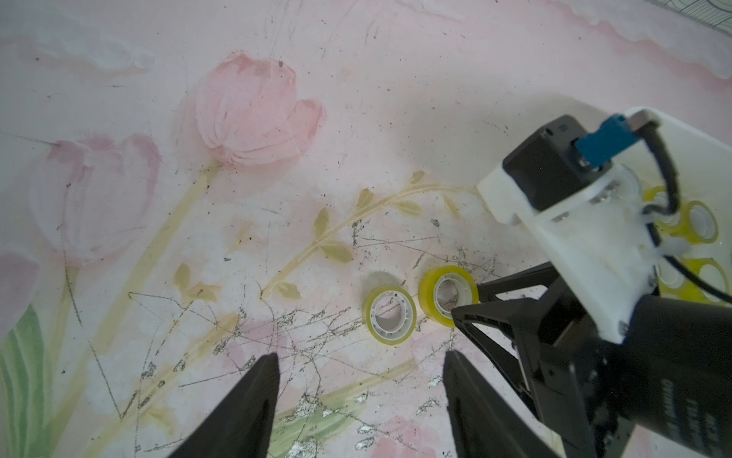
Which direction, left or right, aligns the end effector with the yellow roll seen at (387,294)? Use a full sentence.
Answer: In this image, the yellow roll seen at (387,294) sits on the gripper's right.
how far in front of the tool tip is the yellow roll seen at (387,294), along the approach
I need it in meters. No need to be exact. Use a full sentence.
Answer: Measured along the approach axis, the fingertips are short of the yellow roll seen at (387,294) by 0.10 m.
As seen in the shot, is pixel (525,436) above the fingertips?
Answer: No.
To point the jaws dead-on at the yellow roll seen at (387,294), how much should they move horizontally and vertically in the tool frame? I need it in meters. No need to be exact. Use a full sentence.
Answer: Aligning the claw with the yellow roll seen at (387,294) in gripper coordinates takes 0.02 m right and 0.06 m down.
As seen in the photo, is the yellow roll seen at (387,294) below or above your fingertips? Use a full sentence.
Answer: The yellow roll seen at (387,294) appears above the fingertips in the photo.
